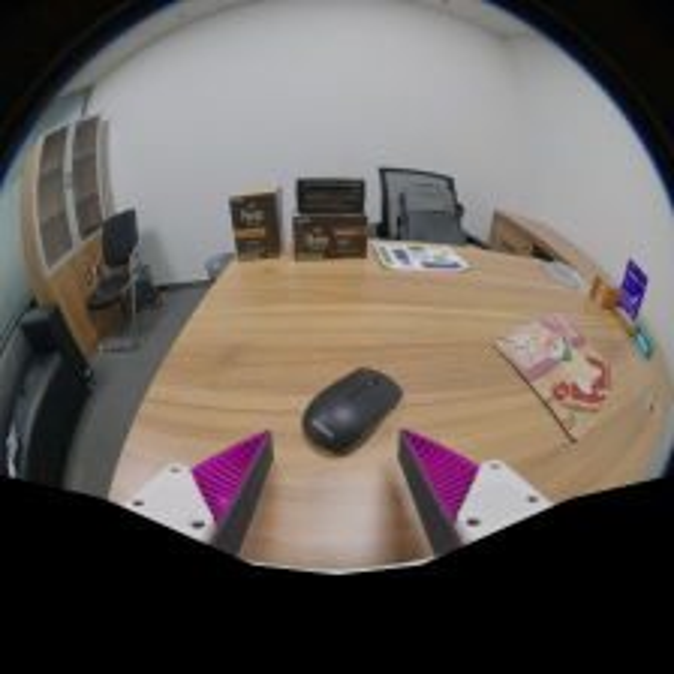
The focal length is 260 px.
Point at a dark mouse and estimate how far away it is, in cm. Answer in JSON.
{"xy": [341, 416], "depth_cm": 22.0}
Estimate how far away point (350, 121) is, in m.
1.19
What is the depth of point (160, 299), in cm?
171.5
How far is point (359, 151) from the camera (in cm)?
132.3
